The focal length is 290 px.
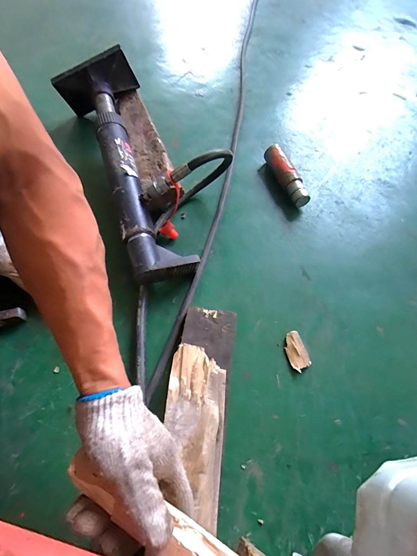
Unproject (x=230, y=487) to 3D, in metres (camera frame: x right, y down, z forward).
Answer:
(0.027, 0.264, 0.360)

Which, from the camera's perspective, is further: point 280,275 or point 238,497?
point 280,275

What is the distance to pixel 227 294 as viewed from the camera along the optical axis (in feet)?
1.551

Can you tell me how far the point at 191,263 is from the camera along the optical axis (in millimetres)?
447

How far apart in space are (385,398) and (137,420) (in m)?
0.370

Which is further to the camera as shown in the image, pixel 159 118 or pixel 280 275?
pixel 159 118

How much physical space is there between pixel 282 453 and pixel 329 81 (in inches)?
37.38

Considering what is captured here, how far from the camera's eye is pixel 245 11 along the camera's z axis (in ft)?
3.435

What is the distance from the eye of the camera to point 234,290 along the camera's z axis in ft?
1.568

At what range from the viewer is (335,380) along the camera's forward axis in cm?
42.7

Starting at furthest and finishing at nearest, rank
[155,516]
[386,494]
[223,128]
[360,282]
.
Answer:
1. [223,128]
2. [360,282]
3. [155,516]
4. [386,494]

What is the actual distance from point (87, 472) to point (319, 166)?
2.175 feet

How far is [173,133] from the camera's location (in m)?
0.676

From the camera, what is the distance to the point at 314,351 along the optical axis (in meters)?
0.439

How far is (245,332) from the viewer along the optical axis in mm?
448

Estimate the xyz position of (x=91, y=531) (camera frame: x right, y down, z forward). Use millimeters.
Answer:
(-98, 212, 240)

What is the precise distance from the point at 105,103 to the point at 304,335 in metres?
0.581

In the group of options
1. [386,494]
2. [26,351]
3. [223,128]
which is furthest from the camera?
[223,128]

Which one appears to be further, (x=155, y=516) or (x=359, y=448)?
(x=359, y=448)

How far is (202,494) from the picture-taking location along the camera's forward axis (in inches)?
12.01

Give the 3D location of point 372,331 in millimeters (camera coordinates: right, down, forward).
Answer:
(263, 86, 459)

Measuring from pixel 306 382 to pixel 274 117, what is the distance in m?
0.612

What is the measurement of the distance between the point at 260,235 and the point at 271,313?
154mm
